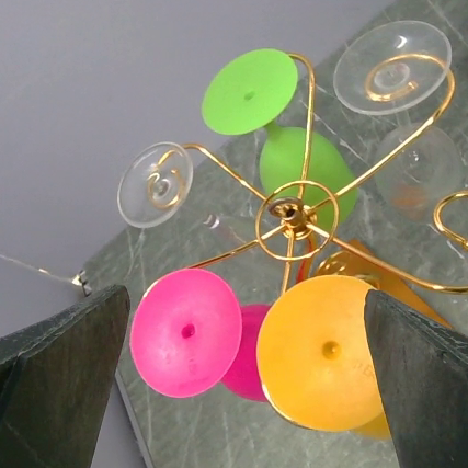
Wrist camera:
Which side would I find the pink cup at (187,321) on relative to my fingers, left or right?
Left.
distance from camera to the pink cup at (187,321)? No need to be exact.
26 cm.
